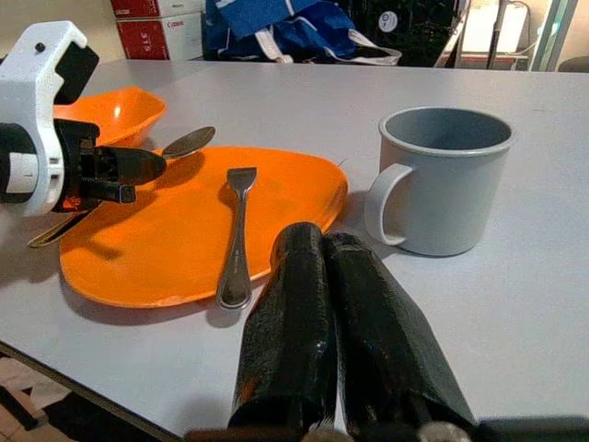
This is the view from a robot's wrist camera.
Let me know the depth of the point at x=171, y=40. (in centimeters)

89.3 cm.

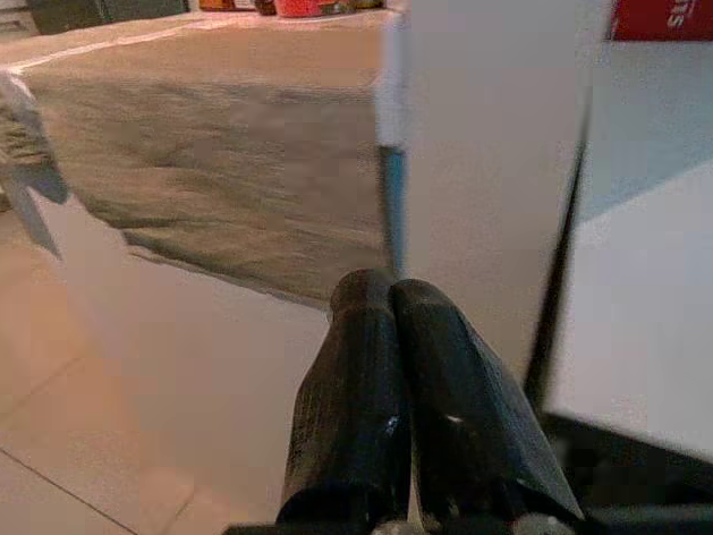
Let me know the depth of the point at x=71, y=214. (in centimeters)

49.4 cm.

